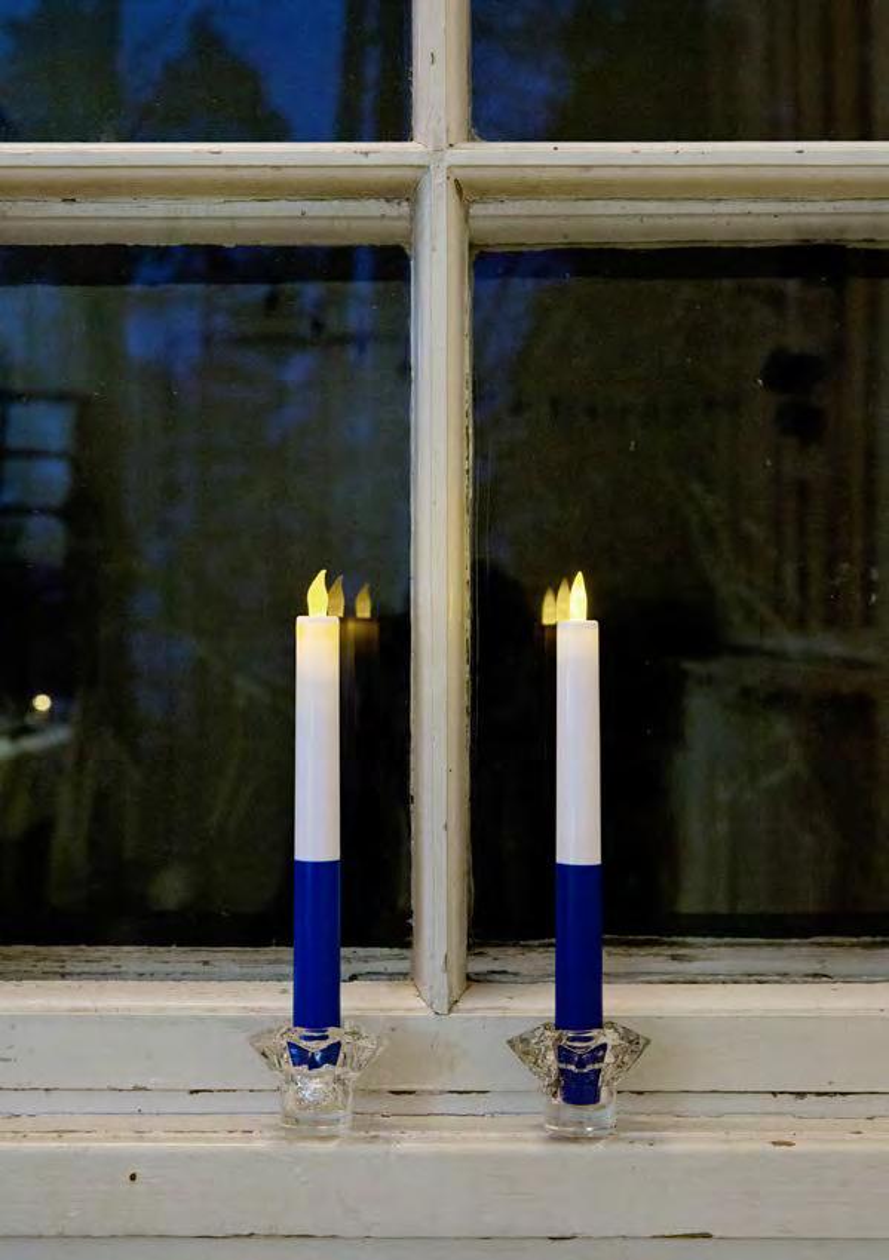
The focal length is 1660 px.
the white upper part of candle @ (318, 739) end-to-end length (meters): 0.118
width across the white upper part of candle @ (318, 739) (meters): 0.020
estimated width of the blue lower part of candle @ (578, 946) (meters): 0.023
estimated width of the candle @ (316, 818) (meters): 0.022
